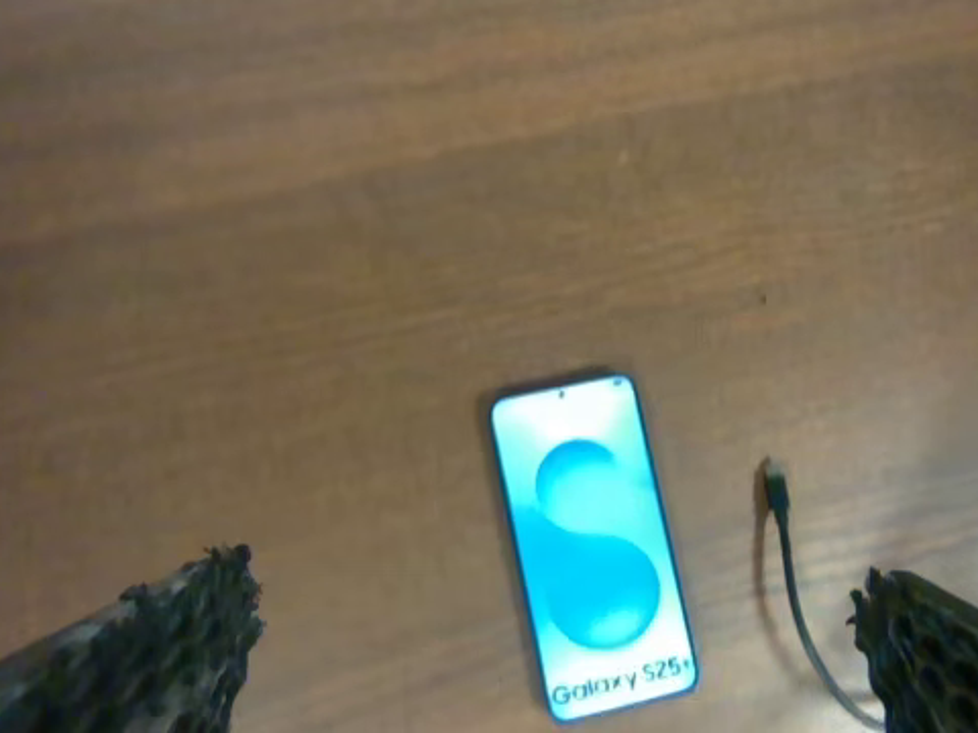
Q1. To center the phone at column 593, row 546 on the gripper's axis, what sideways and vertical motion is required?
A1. Right: 1 centimeter and down: 15 centimeters.

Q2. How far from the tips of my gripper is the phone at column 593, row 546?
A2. 23 centimeters.

